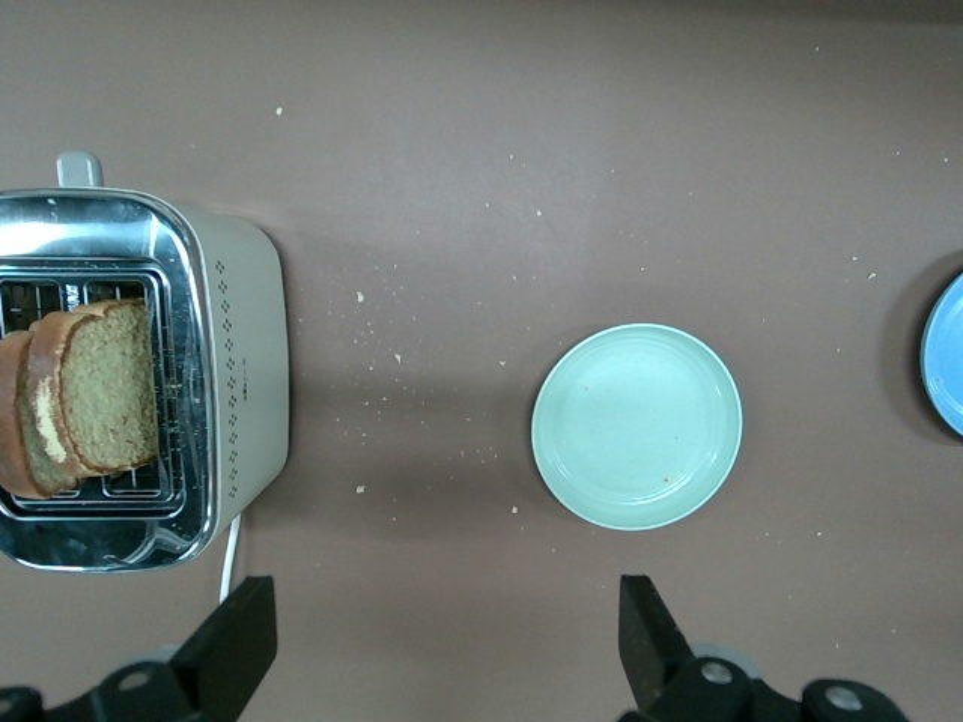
State whether the blue plate at pixel (637, 421) appears left or right of the gripper. -> right
Is the bread slice at pixel (92, 367) leftward or rightward of the gripper? -> left
For the gripper to line up with the toaster at pixel (82, 241), what vertical move in the tool frame is needed in millimeters? -> 122 up
how much further does the gripper need to advance to be level with the toaster at pixel (82, 241)
Measure in millimeters. Leave out the unit. -> 195
If the gripper were to line up with the toaster at pixel (82, 241), would it shift left or right? -> left
In the approach direction, what's the distance between the fingertips and the blue plate at pixel (637, 421) in millimeters? Leave out the unit. -> 395
How far in front of the tool tip does the bread slice at pixel (92, 367) sit along the tool axis, ignoring sideways offset in millimeters? Leave out the unit. -> 178
